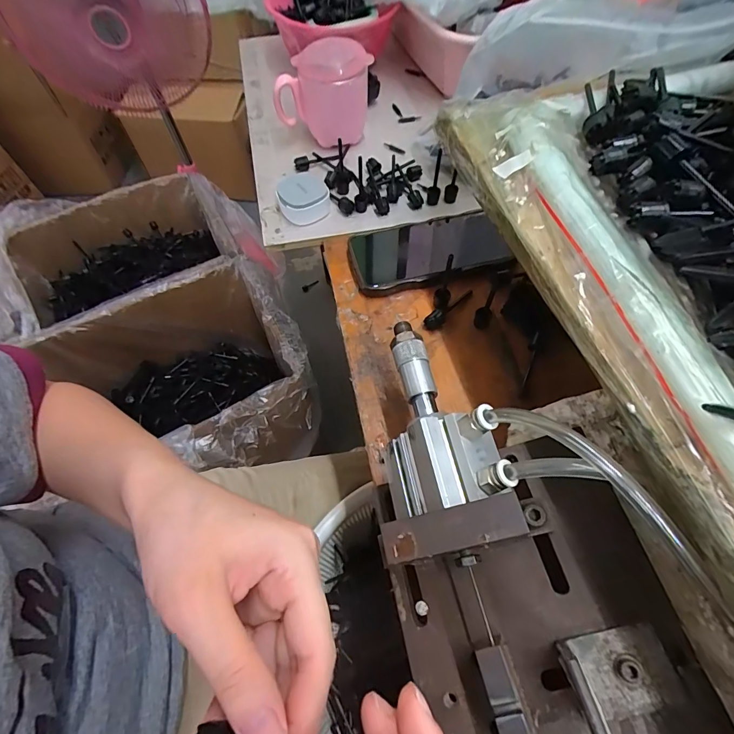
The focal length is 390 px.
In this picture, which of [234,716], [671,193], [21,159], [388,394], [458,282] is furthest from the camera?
[21,159]

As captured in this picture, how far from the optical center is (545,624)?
0.731 feet

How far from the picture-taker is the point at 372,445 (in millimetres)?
318

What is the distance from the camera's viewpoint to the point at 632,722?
19.5 centimetres

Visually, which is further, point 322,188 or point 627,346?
point 322,188

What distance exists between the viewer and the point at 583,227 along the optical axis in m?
0.22

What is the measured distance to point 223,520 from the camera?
0.17 m

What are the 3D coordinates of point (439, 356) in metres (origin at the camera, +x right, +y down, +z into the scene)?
(0.066, -0.010, 0.361)

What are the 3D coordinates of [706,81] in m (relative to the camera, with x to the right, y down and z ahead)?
(0.253, -0.213, 0.294)

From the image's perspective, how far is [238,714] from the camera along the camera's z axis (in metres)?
0.14

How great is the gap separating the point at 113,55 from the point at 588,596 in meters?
1.11

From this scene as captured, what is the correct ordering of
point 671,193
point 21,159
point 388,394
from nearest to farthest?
point 671,193 → point 388,394 → point 21,159

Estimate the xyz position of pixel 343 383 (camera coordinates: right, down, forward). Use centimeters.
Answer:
(-6.0, 4.2, 100.5)

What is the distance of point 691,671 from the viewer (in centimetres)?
19.6

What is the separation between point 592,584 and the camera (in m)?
0.22

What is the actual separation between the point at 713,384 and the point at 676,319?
0.03 m

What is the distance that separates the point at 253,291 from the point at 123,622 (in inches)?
22.11

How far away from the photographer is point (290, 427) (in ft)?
2.14

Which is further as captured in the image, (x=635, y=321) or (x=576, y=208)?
(x=576, y=208)

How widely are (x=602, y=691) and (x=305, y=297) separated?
1.21m

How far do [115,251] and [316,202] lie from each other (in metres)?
0.75

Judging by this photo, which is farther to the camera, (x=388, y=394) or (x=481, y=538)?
(x=388, y=394)

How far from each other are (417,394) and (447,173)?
34.6 centimetres
